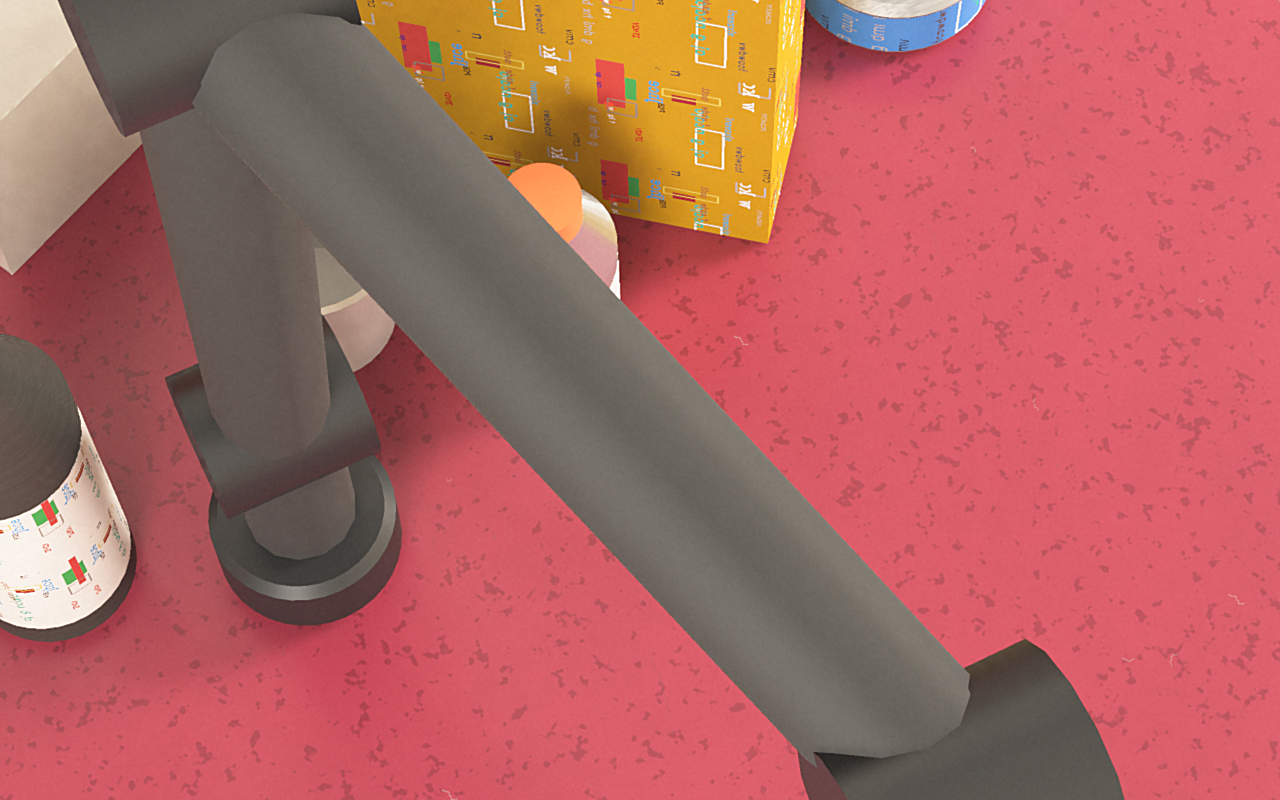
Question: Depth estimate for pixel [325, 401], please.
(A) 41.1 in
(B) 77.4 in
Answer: A

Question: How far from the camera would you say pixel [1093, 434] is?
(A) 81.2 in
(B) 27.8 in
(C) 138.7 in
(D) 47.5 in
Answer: D

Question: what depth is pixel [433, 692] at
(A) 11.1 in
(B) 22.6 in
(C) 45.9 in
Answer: C

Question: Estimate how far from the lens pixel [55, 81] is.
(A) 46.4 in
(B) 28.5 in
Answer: A

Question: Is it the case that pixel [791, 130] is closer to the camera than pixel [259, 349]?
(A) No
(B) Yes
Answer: A

